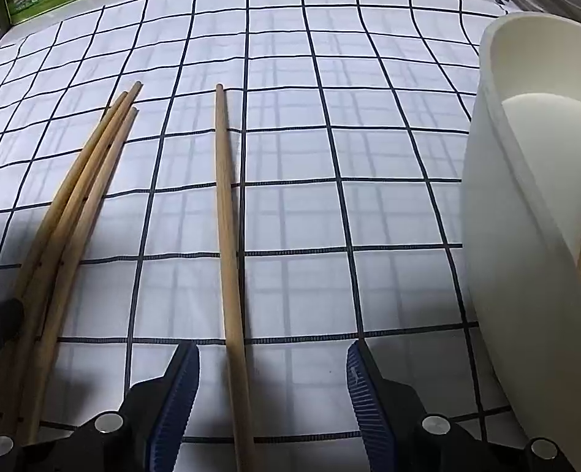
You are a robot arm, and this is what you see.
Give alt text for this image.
A robot gripper's view of thin wooden sticks and a pale container on a checked cloth.
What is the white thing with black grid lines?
It is a checked cloth covering the surface.
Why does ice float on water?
Ice floats because it is less dense than liquid water.
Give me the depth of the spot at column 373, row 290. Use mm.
Roughly 155 millimetres from the viewpoint.
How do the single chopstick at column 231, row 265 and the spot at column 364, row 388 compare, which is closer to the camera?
The spot at column 364, row 388 is closer.
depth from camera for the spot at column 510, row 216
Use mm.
Maybe 95 millimetres.
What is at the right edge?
a cream-coloured container
